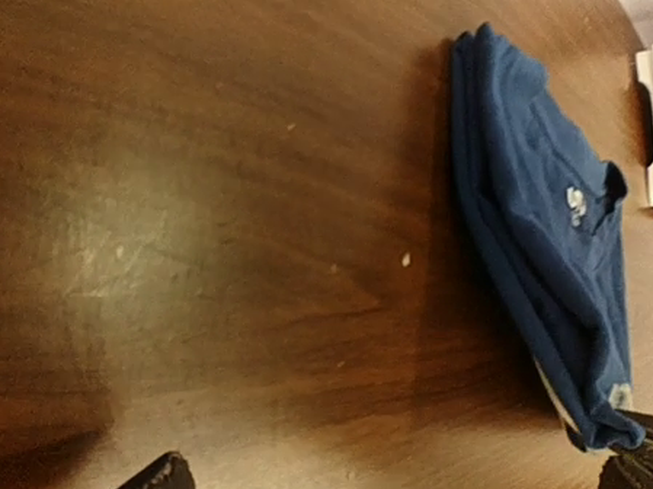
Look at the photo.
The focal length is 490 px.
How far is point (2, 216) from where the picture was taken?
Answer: 9.9 cm.
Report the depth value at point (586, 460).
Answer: 33.5 cm.
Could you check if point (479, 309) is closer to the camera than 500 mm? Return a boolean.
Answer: True
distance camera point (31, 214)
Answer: 10.4 cm.
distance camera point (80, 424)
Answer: 10.8 cm.
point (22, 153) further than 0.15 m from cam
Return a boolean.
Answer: False
